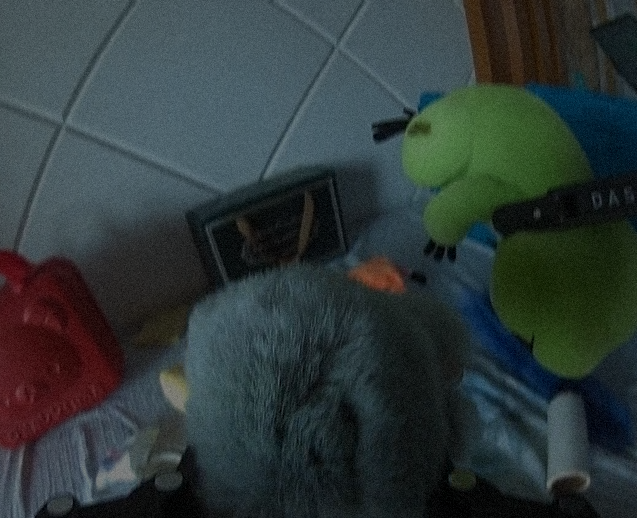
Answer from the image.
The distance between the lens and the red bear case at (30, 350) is 41 cm.
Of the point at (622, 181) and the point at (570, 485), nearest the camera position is the point at (622, 181).
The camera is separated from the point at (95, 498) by 35 cm.
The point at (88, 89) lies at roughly 55 cm from the camera.
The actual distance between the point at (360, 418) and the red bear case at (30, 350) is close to 54 cm.
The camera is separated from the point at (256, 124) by 75 cm.
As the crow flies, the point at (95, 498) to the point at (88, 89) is 67 cm.
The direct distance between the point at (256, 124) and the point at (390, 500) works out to 78 cm.
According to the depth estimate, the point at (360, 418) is 7 cm from the camera.
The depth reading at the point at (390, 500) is 6 cm.
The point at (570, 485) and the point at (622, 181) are 30 cm apart.
